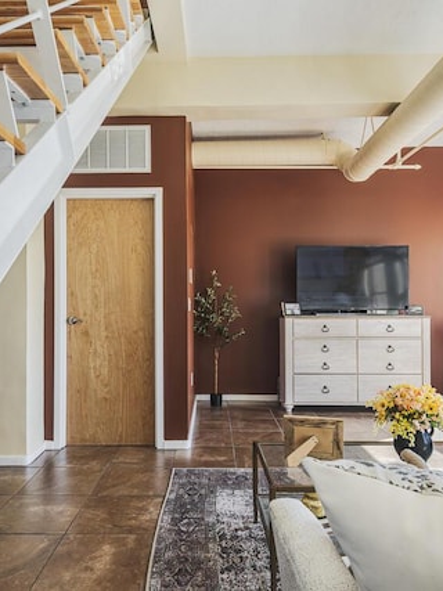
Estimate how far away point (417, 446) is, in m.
2.160
